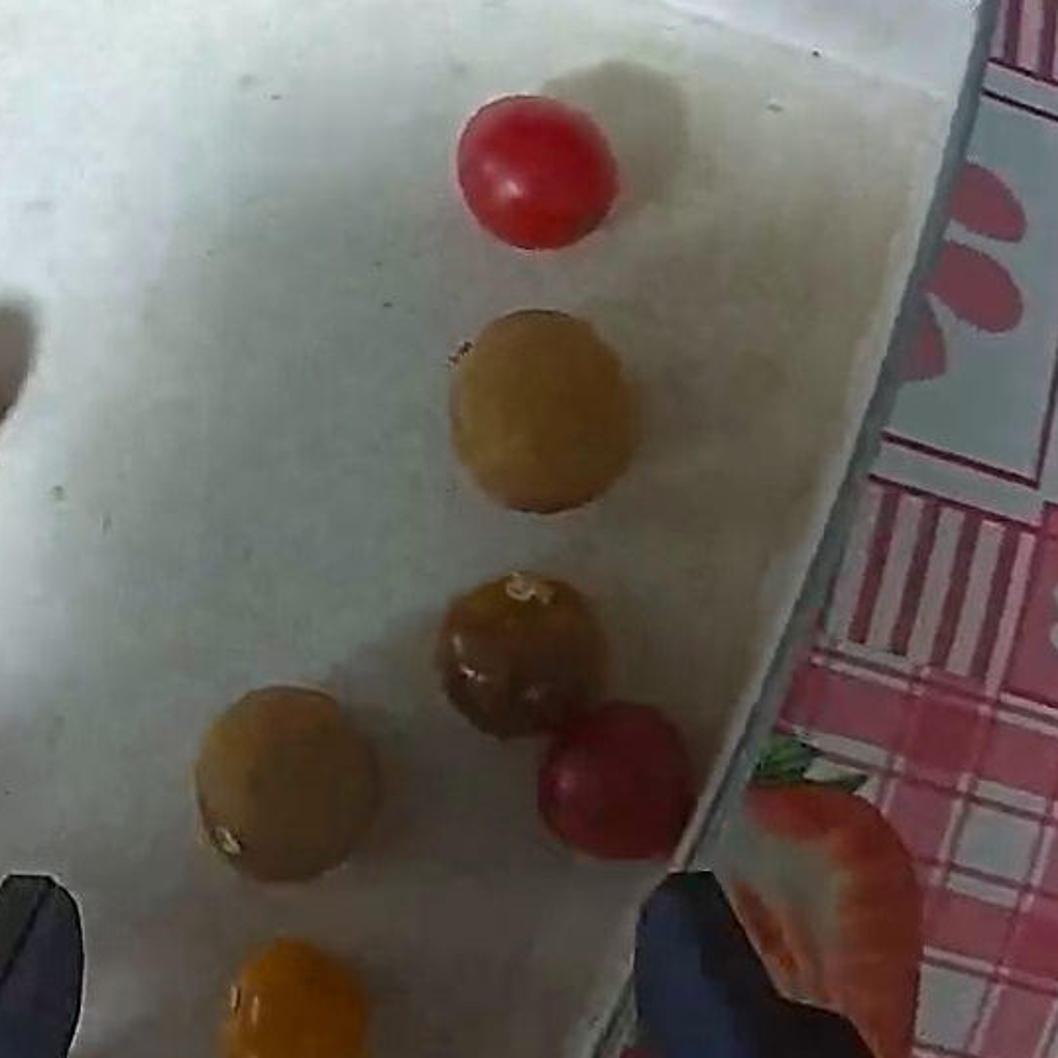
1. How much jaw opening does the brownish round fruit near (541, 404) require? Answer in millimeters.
About 24 mm.
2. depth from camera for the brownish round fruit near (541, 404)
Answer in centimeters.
I'd estimate 15.1 cm.
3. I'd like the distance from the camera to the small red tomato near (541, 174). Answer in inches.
Roughly 6.2 in from the viewpoint.
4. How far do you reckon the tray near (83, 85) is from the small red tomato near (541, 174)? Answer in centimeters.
The distance is about 8.9 cm.
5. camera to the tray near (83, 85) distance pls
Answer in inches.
7.7 in, roughly.
